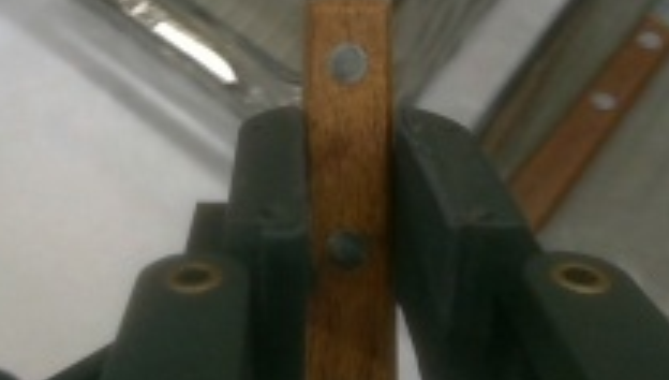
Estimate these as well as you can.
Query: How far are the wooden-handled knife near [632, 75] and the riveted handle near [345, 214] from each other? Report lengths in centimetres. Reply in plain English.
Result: 16.8cm
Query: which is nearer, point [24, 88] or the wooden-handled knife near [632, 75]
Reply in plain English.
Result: The wooden-handled knife near [632, 75], I think.
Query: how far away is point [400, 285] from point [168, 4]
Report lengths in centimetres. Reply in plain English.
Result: The distance is about 12.1cm.
